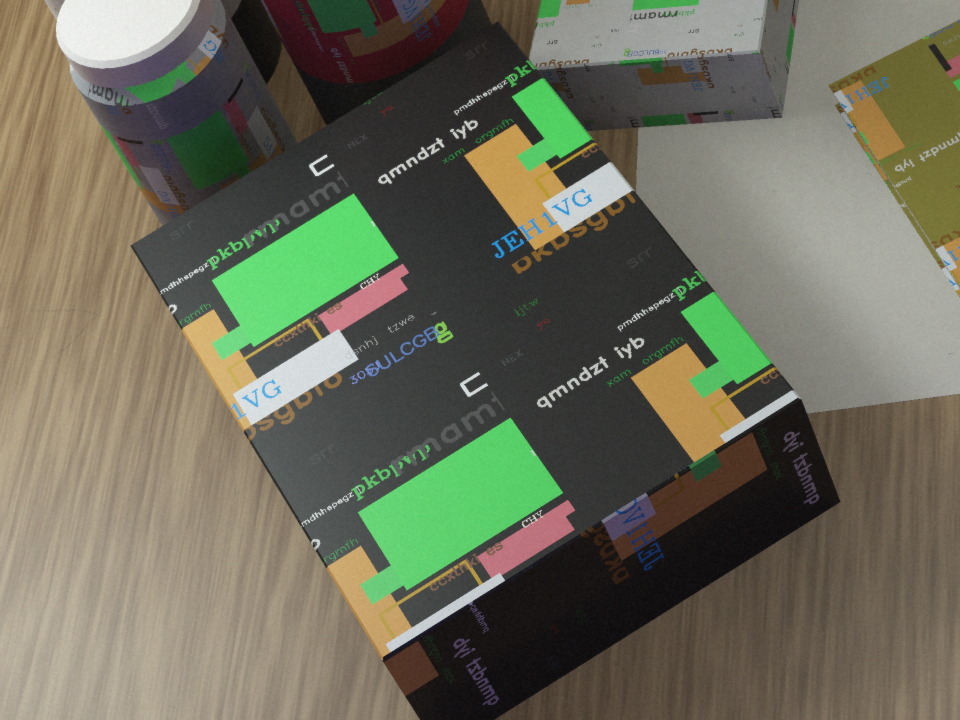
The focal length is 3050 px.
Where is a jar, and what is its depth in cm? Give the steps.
Pixel: (173, 95)
Edge pixels: (99, 122), (239, 36)
Size in pixels = √((239 - 99)² + (122 - 36)²) = 164 px
Real size ≈ 6.0 cm
Depth = focal length · real size / size in pixels = 3050 · 6.0 / 164 = 111.6 cm
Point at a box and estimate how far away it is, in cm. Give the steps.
Pixel: (486, 380)
Edge pixels: (284, 499), (684, 255)
Size in pixels = √((684 - 284)² + (499 - 255)²) = 469 px
Real size ≈ 15.7 cm
Depth = focal length · real size / size in pixels = 3050 · 15.7 / 469 = 102.1 cm
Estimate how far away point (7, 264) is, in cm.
120.3
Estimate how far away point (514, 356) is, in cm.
101.6
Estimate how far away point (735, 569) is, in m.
1.015
